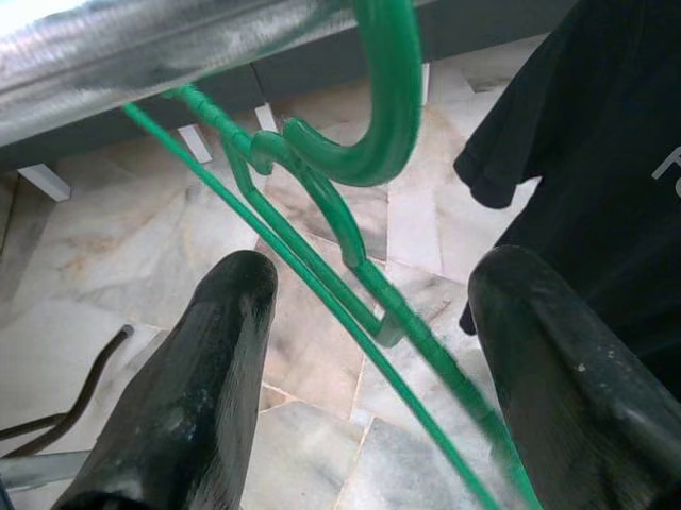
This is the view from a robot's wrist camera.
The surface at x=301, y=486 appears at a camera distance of 0.759 m.
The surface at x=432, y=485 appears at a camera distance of 0.735 m.
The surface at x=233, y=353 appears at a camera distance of 0.066 m.
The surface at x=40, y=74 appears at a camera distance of 0.081 m.
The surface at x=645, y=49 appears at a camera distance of 0.269 m.
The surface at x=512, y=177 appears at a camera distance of 0.378 m.
